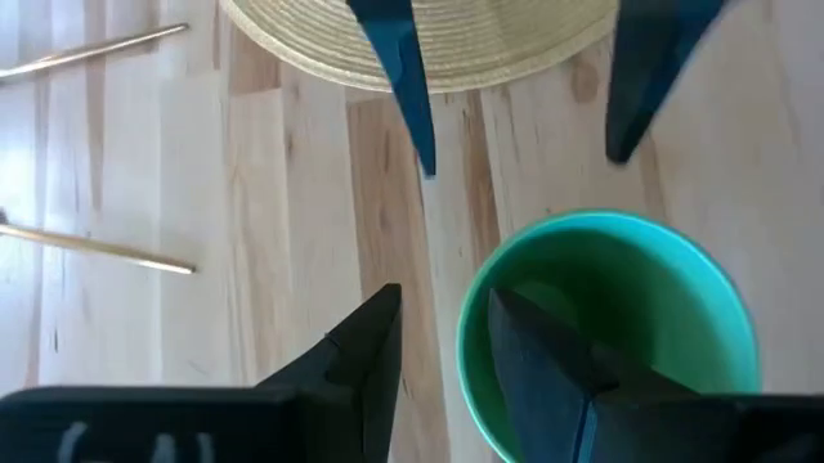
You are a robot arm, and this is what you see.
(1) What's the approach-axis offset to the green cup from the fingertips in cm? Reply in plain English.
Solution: The axial distance from the jaws to the green cup is 3.8 cm.
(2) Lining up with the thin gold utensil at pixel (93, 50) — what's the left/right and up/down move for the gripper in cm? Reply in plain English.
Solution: Lining the jaws up with the thin gold utensil at pixel (93, 50) requires a translation of 25.1 cm left and 8.1 cm up.
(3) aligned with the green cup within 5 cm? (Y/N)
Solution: N.
